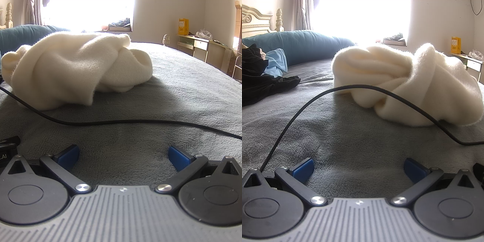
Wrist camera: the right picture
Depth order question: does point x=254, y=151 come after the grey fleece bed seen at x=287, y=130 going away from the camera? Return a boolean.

false

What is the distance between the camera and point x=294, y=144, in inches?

The camera is 6.5 in from point x=294, y=144.

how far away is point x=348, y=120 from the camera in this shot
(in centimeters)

About 21.0 cm.

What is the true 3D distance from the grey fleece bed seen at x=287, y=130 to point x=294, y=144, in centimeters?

Looks like 3.6 cm.

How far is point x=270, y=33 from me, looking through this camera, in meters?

Roughly 0.632 m.

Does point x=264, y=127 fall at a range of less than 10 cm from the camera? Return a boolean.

false

